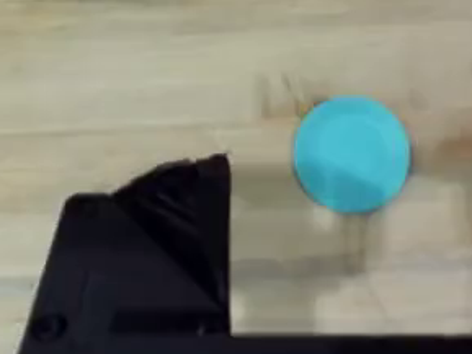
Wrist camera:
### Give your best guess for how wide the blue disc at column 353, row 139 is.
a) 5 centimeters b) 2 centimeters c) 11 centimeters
c

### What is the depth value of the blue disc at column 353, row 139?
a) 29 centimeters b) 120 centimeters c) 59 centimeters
c

